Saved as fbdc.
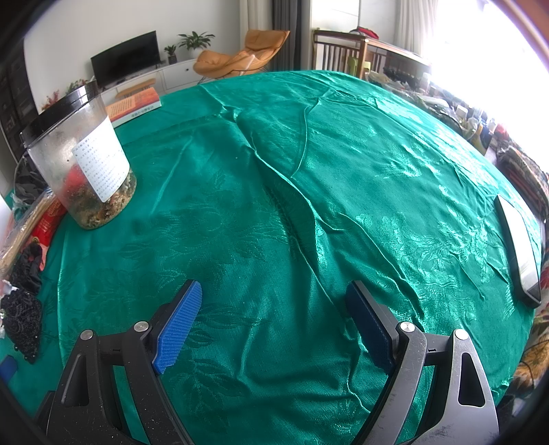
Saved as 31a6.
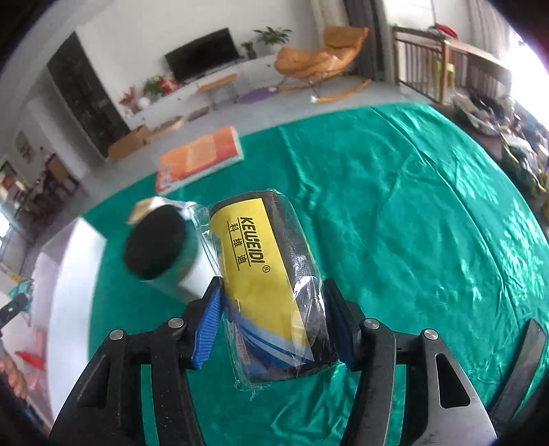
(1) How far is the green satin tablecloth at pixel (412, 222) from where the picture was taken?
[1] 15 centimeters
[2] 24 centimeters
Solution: 2
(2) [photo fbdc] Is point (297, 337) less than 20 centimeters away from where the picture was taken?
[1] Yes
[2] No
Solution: 1
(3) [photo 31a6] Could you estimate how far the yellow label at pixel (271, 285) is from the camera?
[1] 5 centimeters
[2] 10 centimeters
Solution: 2
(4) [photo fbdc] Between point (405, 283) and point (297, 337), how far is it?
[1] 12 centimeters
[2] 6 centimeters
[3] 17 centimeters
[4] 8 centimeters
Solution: 4
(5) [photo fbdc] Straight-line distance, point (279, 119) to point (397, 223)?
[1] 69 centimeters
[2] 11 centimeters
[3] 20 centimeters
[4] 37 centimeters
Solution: 3
